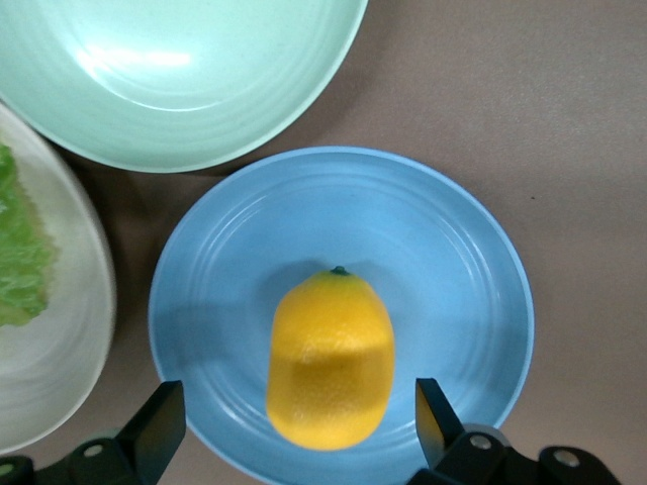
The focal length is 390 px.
[request] From this photo, how wide is the lemon near 330,358?
a. 5.7 cm
b. 9.8 cm
[reply] a
[request] Can you tell how far the lemon near 330,358 is from the camera?
a. 5.5 cm
b. 9.5 cm
c. 28.0 cm
d. 16.3 cm
[reply] d
[request] What's the span of the lemon near 330,358 along its longest direction?
a. 8.1 cm
b. 5.5 cm
[reply] a
[request] distance camera the blue plate near 445,263
a. 33.6 cm
b. 20.1 cm
[reply] b
